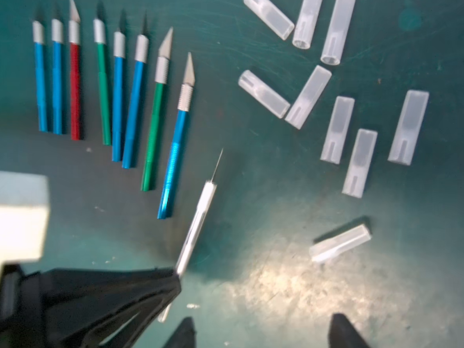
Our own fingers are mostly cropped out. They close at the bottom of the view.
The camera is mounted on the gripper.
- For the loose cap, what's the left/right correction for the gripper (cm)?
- Right by 5.7 centimetres.
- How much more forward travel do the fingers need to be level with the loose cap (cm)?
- 8.6 centimetres.
